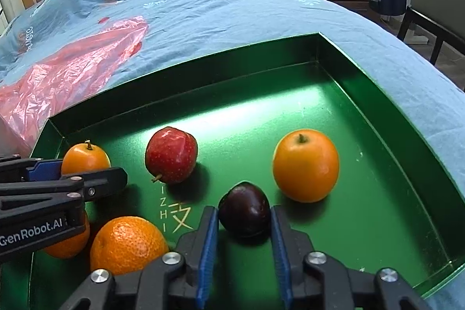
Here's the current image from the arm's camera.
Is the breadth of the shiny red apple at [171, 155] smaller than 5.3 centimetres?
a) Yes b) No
a
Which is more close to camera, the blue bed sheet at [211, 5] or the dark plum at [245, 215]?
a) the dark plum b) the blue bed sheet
a
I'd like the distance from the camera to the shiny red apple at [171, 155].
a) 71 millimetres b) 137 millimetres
b
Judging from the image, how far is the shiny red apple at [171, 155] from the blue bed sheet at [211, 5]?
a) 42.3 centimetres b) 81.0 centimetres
a
